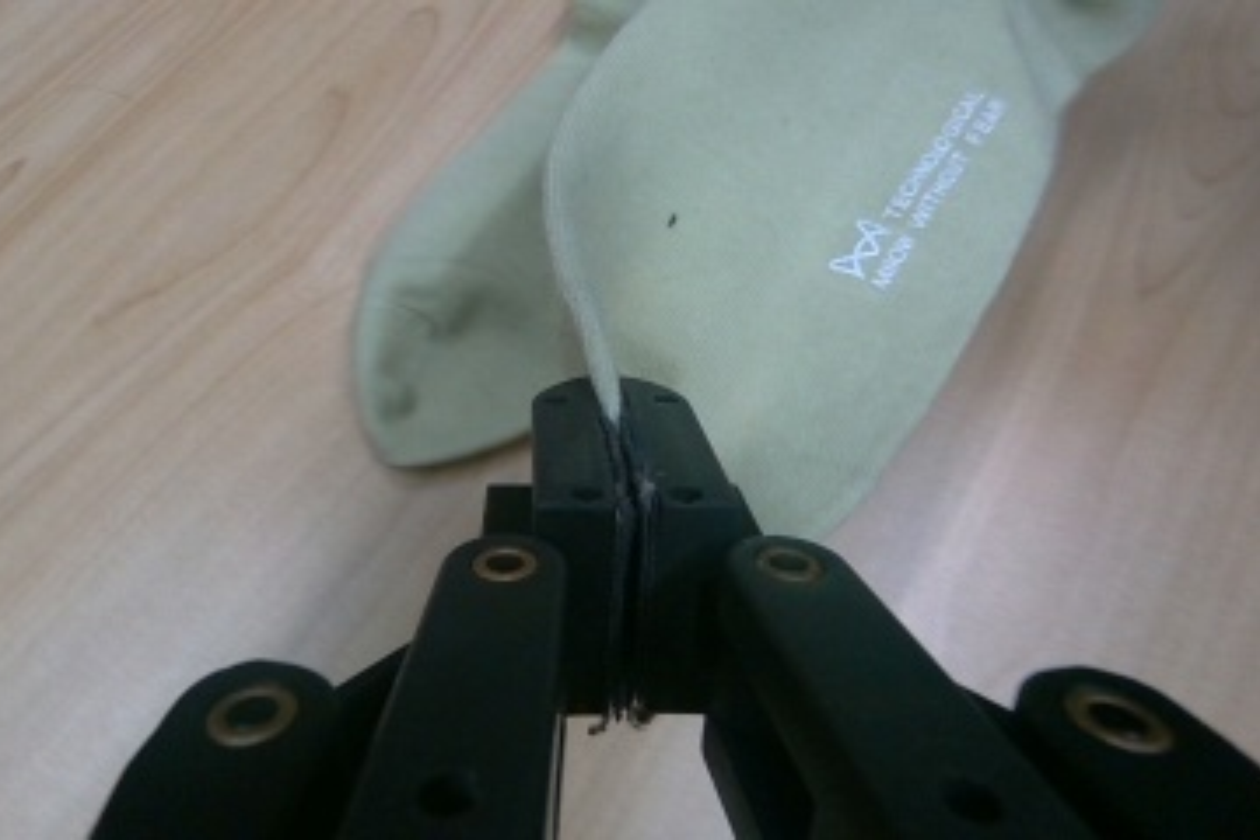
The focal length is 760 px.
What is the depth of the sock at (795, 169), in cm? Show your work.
Real size ~ 6.9 cm
Opposite edges: (603, 57), (996, 286)
Apparent size = sqrt((996 - 603)**2 + (286 - 57)**2) = 455 px
Distance = focal length * real size / apparent size = 760 * 6.9 / 455 = 11.5 cm
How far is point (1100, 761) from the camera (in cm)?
5.4
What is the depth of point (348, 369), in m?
0.20
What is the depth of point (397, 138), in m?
0.23
